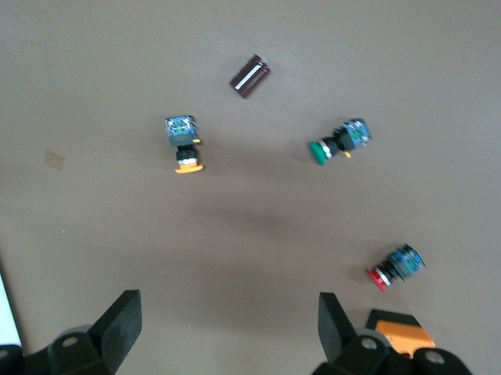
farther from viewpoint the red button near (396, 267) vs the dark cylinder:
The red button
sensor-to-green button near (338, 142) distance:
418mm
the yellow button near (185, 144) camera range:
416mm
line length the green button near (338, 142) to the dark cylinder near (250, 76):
149mm
